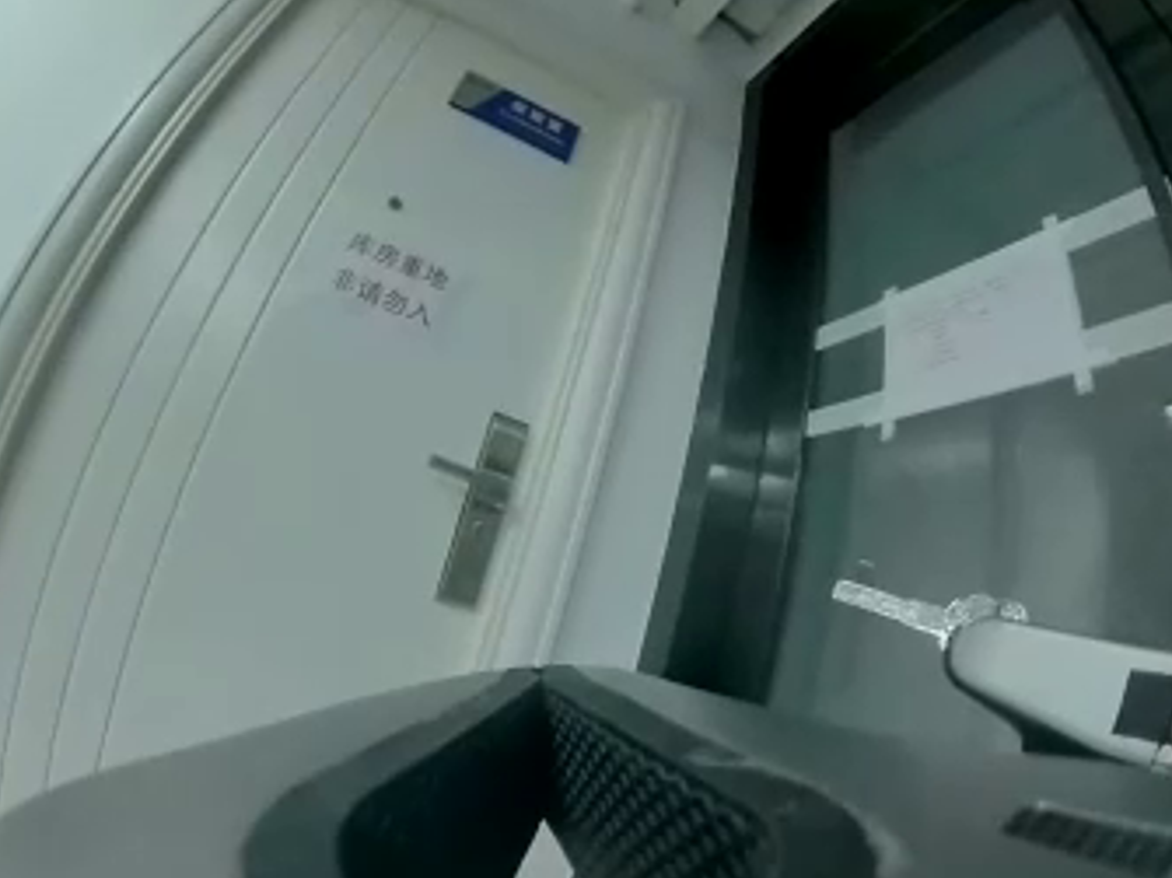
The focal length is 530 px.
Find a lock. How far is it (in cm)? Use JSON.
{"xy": [484, 508], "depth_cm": 89.0}
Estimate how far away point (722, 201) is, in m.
1.218
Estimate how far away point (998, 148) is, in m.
0.682
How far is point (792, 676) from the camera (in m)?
0.761
